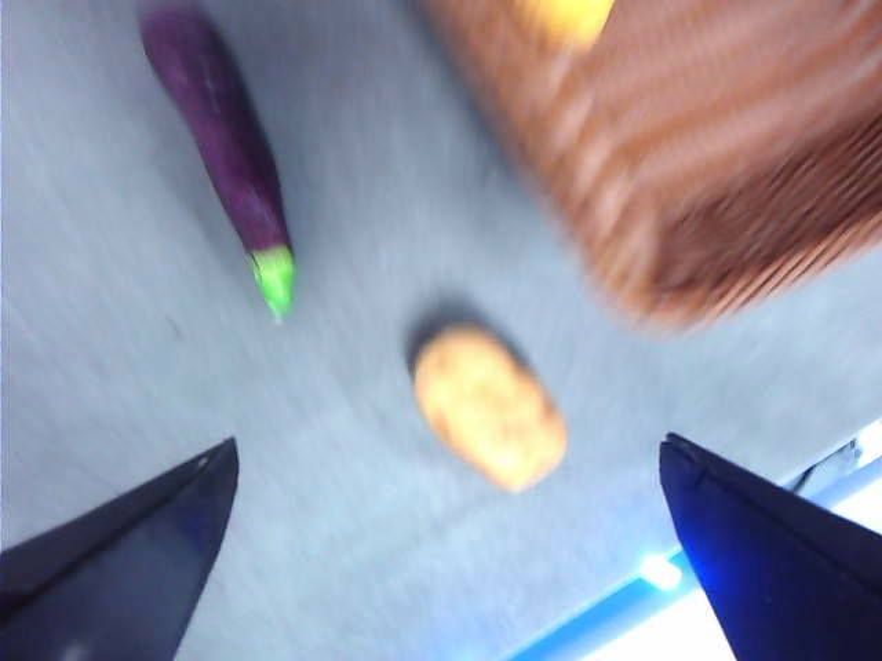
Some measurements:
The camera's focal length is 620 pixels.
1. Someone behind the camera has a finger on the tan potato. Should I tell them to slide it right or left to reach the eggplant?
Left
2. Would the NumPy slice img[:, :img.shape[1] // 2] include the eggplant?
Yes
